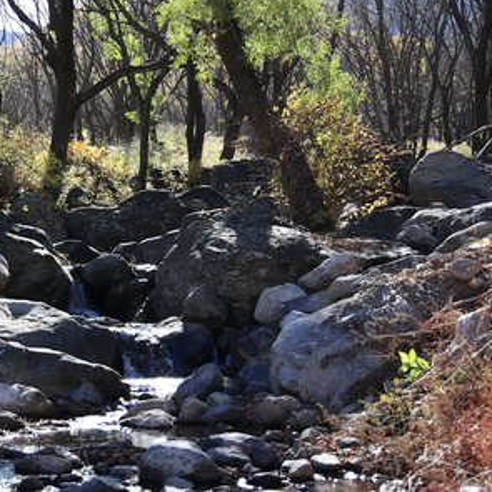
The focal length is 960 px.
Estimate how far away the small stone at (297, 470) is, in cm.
616.4
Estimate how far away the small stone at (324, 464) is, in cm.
628.5
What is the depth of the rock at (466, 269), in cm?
810.2
